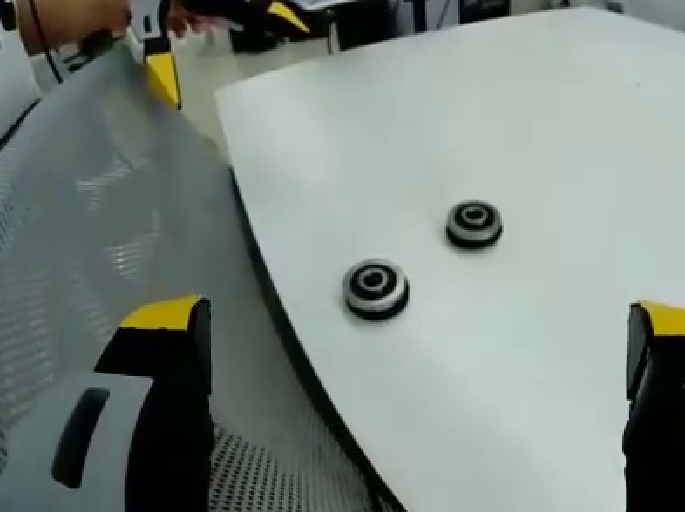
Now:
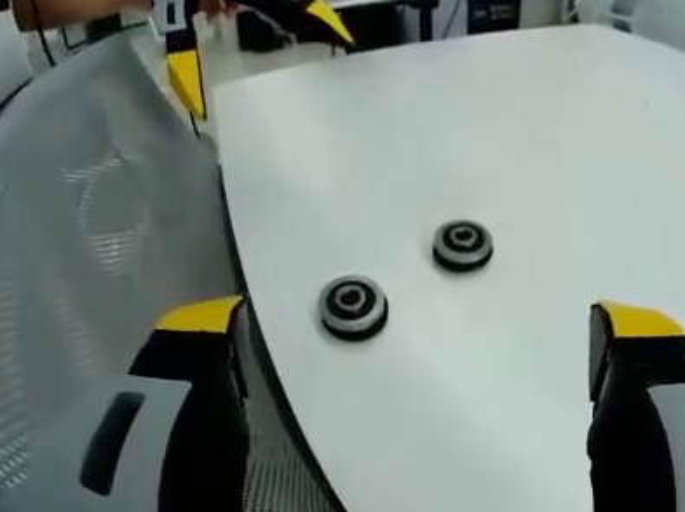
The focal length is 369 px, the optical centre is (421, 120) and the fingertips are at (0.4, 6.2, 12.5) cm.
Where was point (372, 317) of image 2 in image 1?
[394, 297]
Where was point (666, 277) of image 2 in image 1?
[671, 253]
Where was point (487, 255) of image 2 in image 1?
[497, 232]
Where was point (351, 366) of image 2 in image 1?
[377, 346]
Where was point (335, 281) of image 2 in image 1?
[357, 265]
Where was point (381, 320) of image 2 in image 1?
[403, 299]
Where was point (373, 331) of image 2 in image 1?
[396, 311]
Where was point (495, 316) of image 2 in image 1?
[509, 291]
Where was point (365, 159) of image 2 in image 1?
[370, 149]
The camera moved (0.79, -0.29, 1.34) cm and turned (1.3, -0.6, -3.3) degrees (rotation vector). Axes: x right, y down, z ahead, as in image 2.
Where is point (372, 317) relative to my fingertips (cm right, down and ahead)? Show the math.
In image 1: (394, 297)
Lens distortion: too large to triangulate
Estimated depth ≈ 19.5 cm
Right of the camera ≈ -2.9 cm
Down from the camera ≈ 11.7 cm
From the fingertips = (right, down, depth) - fingertips = (-2.9, 11.7, 19.5) - (0.4, 6.2, 12.5) = (-3.3, 5.5, 7.0) cm
If I closed now, would that point be between the fingertips? no
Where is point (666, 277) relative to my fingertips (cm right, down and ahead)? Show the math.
In image 1: (671, 253)
Lens distortion: too large to triangulate
Estimated depth ≈ 22.7 cm
Right of the camera ≈ 19.6 cm
Down from the camera ≈ 12.6 cm
From the fingertips = (right, down, depth) - fingertips = (19.6, 12.6, 22.7) - (0.4, 6.2, 12.5) = (19.2, 6.4, 10.2) cm
If I closed now, would that point be between the fingertips? no
